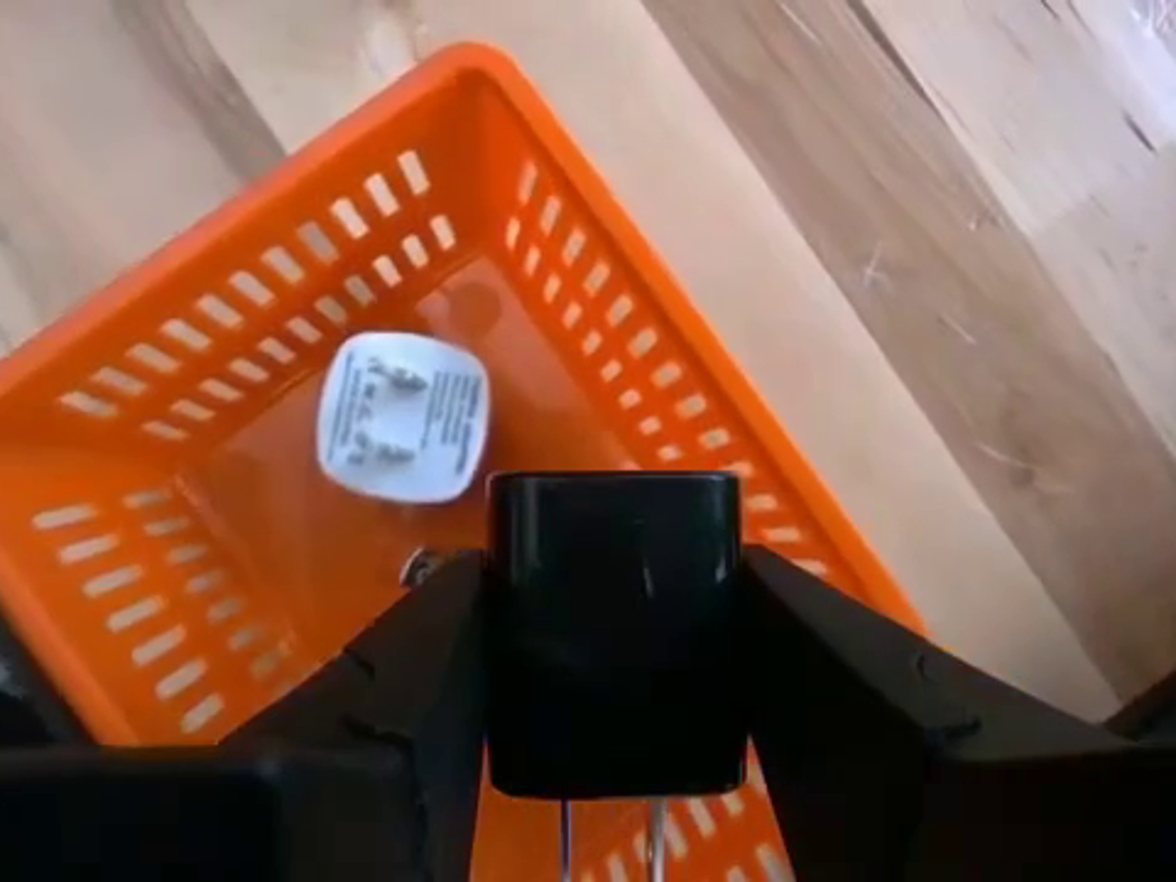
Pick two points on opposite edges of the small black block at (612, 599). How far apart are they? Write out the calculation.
True span ≈ 4.0 cm
Endpoints: (609, 470), (618, 798)
Apparent span = √((618 − 609)² + (798 − 470)²) = 328 px
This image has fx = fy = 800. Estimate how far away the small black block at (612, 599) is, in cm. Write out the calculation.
Depth = focal length × true span / apparent span = 800 × 4.0 / 328 = 9.8 cm
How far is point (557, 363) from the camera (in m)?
0.182
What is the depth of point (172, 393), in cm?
15.4
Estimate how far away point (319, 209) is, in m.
0.134
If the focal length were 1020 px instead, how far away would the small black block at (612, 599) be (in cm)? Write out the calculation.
Depth = focal length × true span / apparent span = 1020 × 4.0 / 328 = 12.4 cm
